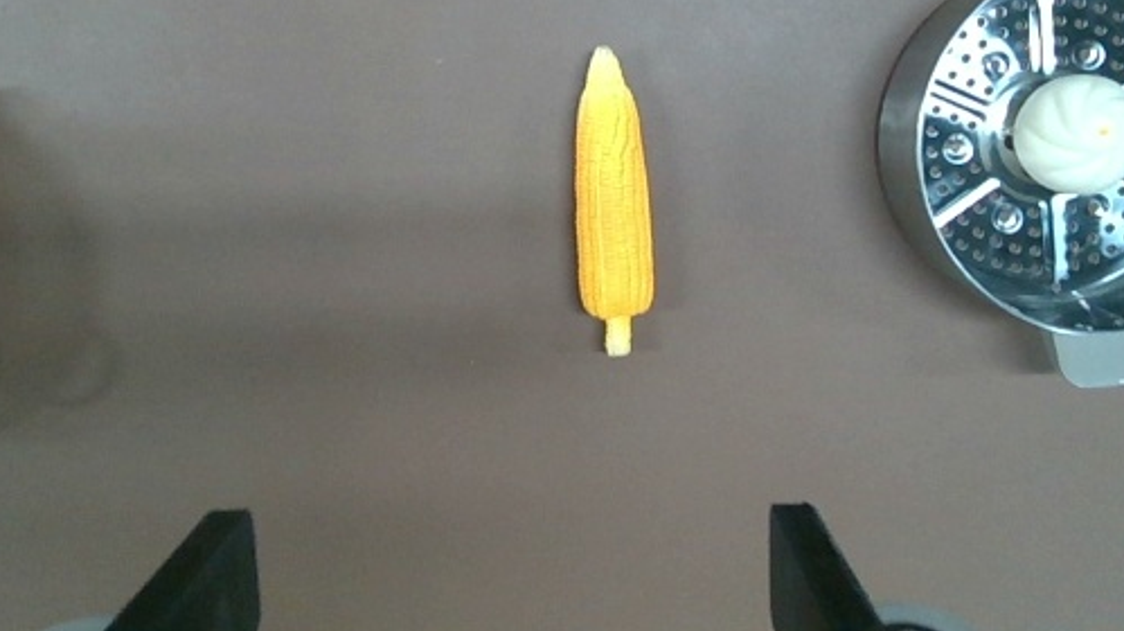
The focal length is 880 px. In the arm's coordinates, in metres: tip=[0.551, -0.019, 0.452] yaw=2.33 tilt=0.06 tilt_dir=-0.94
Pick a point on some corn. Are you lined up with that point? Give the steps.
Corn: pixel (616, 221)
Where the gripper would land: (586, 224)
Error right in the picture ≈ 0.018 m
Error up in the picture ≈ 0.002 m
Picture right, in the arm's axes = (cos(yaw), sin(yaw)) = (cos(2.33), sin(2.33)) = (-0.688, 0.725)
Picture up, in the arm's axes = (-sin(yaw), cos(yaw)) = (-0.725, -0.688)
Move = error right × picture right + error up × picture up = 0.018 × (-0.688, 0.725) + 0.002 × (-0.725, -0.688) = (-0.014, 0.012) m
Target = tip + move = (0.551, -0.019) + (-0.014, 0.012) = (0.537, -0.007) m
Distance to move = √((-0.014)² + 0.012²) = 0.018 m
Lined up (within 0.02 m)? 0.018 < 0.02, so yes
